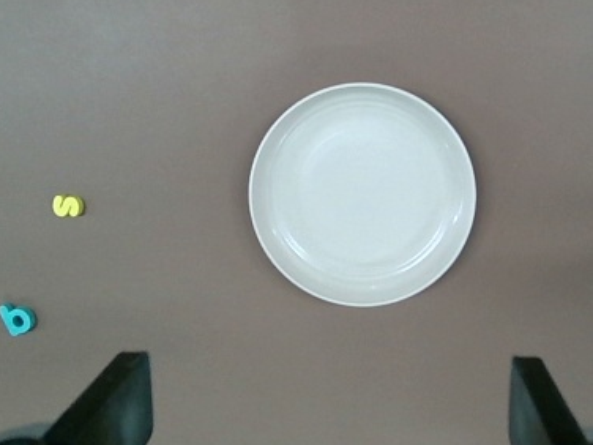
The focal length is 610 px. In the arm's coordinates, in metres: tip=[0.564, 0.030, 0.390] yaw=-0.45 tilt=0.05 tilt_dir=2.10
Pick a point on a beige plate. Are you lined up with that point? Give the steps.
Beige plate: at (363, 194)
Spot straight below the gripper: (378, 176)
Error right in the picture ~ -0.014 m
Error up in the picture ~ -0.017 m
Picture right, in the arm's axes = (cos(yaw), sin(yaw)) = (cos(-0.45), sin(-0.45)) = (0.900, -0.435)
Picture up, in the arm's axes = (-sin(yaw), cos(yaw)) = (0.435, 0.900)
Move = error right * picture right + error up * picture up = -0.014 * (0.900, -0.435) + (-0.017) * (0.435, 0.900) = (-0.020, -0.009) m
Goal = tip + move = (0.564, 0.030) + (-0.020, -0.009) = (0.544, 0.021) m
Length of the move = sqrt((-0.020)**2 + (-0.009)**2) = 0.022 m
Lined up (within 0.02 m)? 0.022 >= 0.02, so no
